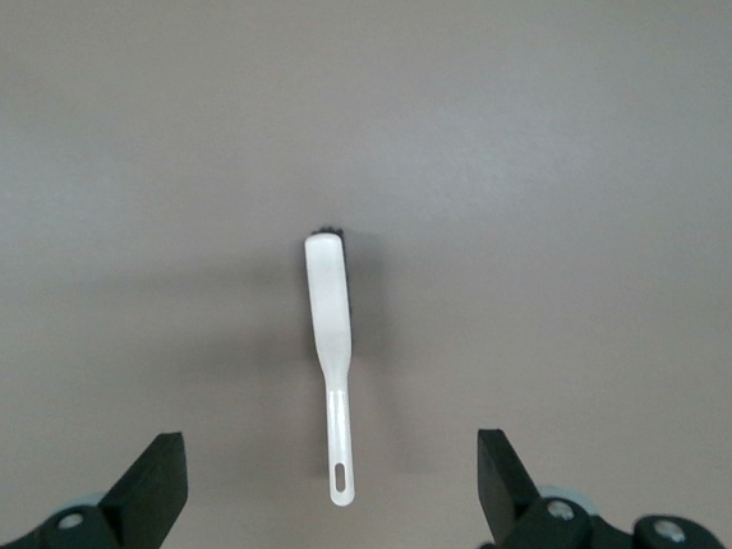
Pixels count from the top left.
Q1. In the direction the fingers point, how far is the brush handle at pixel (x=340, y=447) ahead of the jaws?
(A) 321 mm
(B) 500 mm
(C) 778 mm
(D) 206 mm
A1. A

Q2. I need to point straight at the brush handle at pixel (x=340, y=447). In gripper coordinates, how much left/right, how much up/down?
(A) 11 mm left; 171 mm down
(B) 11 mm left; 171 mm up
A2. A

